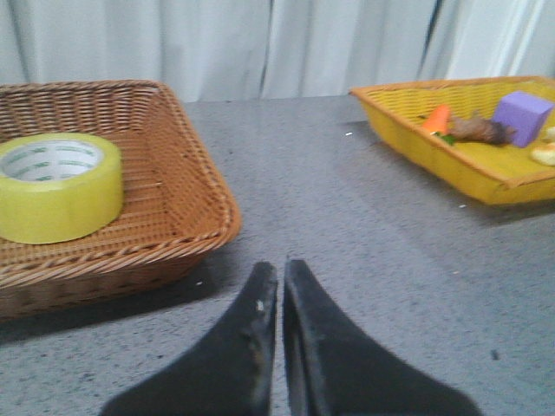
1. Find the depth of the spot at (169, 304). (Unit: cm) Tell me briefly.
Close to 32.4 centimeters.
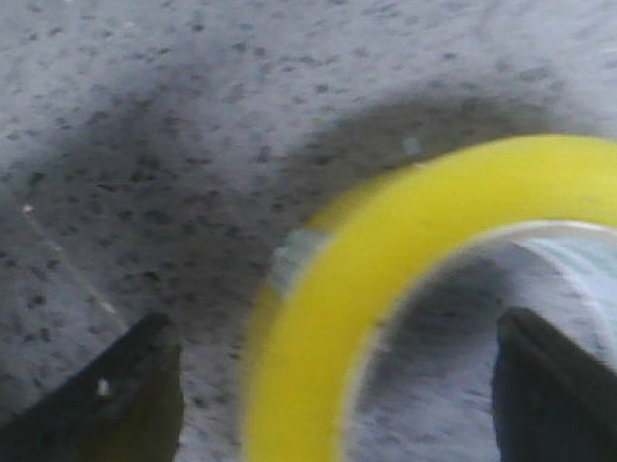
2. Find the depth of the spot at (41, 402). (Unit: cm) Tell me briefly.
Close to 8.4 centimeters.
